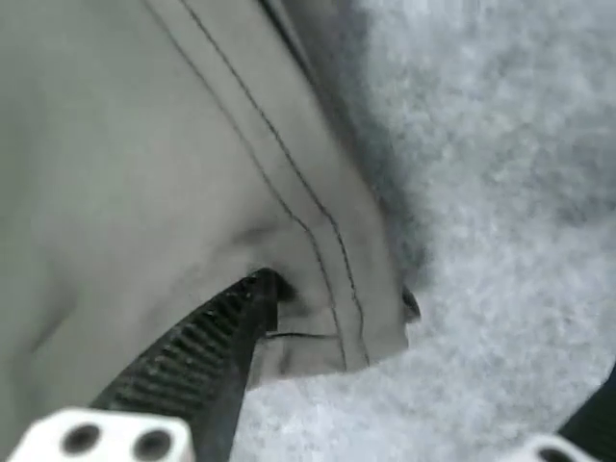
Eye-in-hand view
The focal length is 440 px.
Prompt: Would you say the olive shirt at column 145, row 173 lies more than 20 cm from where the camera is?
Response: No

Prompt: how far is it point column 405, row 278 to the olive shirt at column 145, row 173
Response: Approx. 8.1 cm

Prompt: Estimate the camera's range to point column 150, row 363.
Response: Approx. 8.9 cm

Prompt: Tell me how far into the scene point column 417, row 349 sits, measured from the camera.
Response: Approx. 14.3 cm

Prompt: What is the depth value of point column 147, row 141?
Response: Approx. 11.5 cm

